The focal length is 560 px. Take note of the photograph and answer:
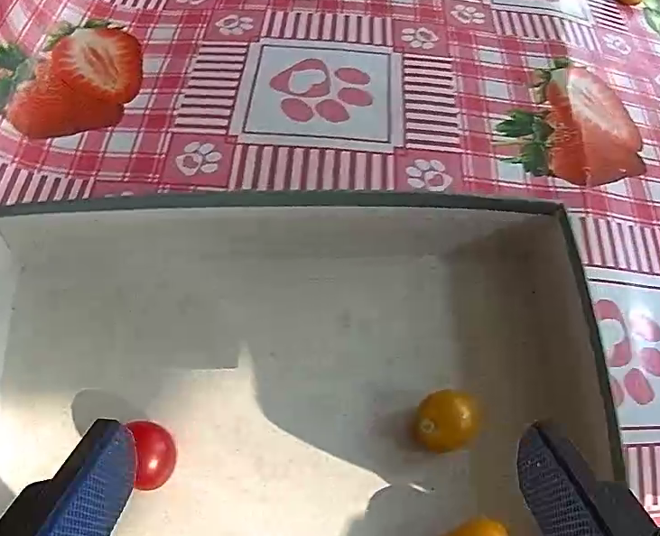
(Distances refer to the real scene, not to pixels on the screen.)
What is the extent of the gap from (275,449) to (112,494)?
78mm

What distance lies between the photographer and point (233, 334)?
18.9cm

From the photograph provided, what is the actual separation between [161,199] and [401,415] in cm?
10.7

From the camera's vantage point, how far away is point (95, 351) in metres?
0.183

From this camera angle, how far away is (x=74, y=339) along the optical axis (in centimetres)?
18.4

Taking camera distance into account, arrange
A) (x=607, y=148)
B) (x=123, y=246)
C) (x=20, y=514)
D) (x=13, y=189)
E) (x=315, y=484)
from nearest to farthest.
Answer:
(x=20, y=514), (x=315, y=484), (x=123, y=246), (x=13, y=189), (x=607, y=148)

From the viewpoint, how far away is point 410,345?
0.626ft

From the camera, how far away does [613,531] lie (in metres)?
0.073

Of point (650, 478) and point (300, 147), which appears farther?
point (300, 147)

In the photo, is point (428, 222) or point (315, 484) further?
point (428, 222)

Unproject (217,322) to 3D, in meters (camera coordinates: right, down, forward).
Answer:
(-0.039, 0.019, 0.191)

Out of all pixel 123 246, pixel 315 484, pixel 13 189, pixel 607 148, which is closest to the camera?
pixel 315 484

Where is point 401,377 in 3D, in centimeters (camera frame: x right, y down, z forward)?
(2.4, 3.7, 18.5)

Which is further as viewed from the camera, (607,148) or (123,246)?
(607,148)

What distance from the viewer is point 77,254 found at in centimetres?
18.9

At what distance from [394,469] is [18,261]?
0.509 feet

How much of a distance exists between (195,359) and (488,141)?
0.524 feet

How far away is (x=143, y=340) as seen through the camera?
0.609ft

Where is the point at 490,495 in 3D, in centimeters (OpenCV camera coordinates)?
(5.3, 7.5, 16.7)

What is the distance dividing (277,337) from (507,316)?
0.084 m

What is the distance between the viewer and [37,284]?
0.631 ft

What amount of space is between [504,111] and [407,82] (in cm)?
4.9

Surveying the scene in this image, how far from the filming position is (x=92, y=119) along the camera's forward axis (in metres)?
0.237
